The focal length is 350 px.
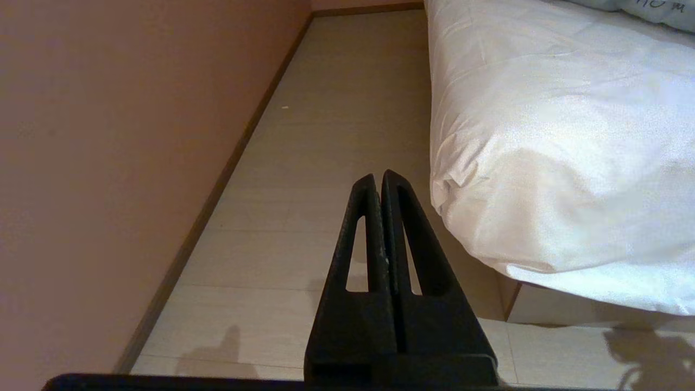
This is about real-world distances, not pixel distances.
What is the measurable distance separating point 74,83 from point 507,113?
2.596 ft

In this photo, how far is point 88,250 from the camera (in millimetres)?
721

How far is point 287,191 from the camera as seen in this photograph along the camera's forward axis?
1161mm

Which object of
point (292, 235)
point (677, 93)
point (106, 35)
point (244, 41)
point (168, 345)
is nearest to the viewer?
point (677, 93)

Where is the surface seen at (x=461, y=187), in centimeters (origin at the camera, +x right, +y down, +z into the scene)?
(15.3, -1.7, 47.4)

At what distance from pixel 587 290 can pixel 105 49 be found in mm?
1025

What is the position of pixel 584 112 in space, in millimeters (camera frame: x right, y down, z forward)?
(285, -105, 422)

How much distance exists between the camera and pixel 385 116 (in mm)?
1364

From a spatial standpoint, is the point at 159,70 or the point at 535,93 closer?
the point at 535,93

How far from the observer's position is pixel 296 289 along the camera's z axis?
2.990 ft

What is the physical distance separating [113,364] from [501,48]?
0.993 m

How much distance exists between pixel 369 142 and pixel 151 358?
908mm

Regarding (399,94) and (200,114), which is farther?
(399,94)

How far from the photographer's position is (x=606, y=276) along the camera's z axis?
0.506m

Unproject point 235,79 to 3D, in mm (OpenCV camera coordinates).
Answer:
(-409, -447, 1299)

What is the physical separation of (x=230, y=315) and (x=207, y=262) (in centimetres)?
19.9

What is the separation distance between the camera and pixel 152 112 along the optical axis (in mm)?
895

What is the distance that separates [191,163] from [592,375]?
3.627 feet

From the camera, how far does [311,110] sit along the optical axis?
1.461 metres

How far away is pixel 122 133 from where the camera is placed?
2.638 ft

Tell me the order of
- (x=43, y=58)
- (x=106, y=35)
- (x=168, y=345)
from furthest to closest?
(x=168, y=345), (x=106, y=35), (x=43, y=58)

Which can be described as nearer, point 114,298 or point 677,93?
point 677,93

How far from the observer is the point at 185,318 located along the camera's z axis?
2.942 ft
